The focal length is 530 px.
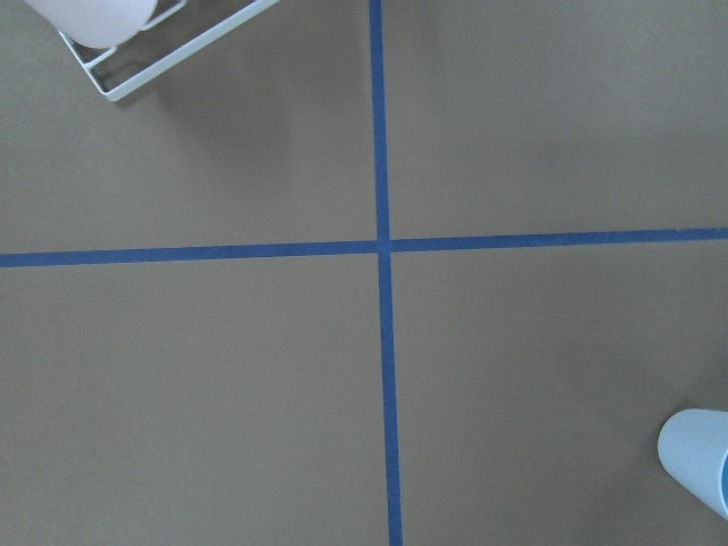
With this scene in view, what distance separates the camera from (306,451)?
396 mm

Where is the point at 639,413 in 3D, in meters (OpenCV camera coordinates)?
(0.212, 0.106, 0.407)

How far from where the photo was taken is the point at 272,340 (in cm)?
39.9

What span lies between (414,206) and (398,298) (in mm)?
72

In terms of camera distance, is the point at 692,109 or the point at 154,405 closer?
the point at 154,405

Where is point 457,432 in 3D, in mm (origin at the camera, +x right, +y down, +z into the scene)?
(71, 119, 401)

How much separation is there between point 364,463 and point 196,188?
0.800ft

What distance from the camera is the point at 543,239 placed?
1.349 feet

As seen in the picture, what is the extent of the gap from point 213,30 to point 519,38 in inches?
9.41

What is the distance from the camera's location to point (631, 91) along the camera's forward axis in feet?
1.38

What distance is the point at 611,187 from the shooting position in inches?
16.34

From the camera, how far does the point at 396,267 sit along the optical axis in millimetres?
405

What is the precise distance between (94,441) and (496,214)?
13.66 inches

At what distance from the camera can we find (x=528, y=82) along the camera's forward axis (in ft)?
1.37

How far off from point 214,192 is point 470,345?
0.23 meters

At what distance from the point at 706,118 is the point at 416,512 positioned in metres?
0.38

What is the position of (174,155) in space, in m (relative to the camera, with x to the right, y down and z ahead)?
(-0.144, -0.092, 0.402)

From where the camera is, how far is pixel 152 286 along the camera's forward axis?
1.303ft

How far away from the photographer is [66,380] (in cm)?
39.1

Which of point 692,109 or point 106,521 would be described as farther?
point 692,109
